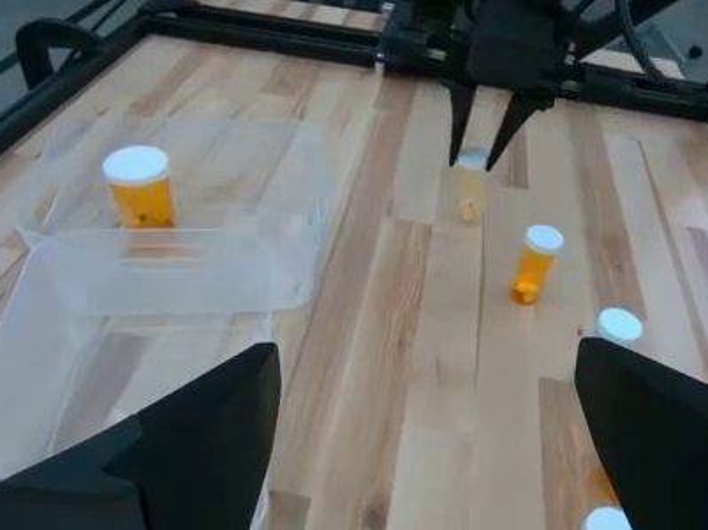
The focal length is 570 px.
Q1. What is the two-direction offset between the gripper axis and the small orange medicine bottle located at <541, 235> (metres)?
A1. Move 0.112 metres right and 0.066 metres down.

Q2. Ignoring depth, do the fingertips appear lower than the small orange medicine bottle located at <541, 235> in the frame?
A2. Yes.

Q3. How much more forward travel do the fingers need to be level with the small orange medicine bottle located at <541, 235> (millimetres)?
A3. 306 millimetres forward.

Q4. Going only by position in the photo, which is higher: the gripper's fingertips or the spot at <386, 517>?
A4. The gripper's fingertips are higher in the photo.

